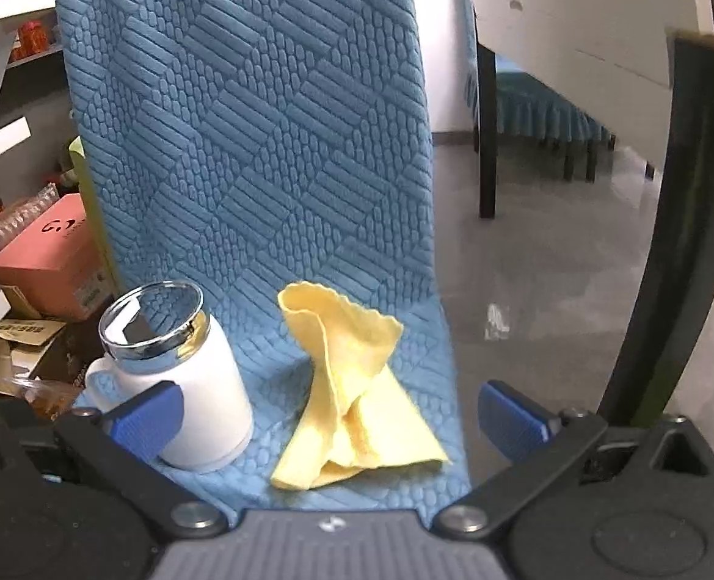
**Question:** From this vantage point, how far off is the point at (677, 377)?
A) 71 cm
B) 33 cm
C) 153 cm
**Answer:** B

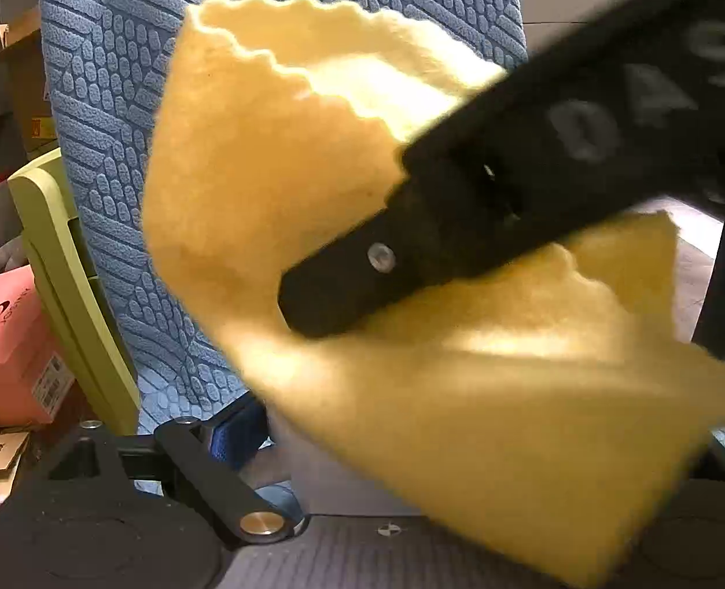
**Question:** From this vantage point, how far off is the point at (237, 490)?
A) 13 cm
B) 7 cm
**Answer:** B

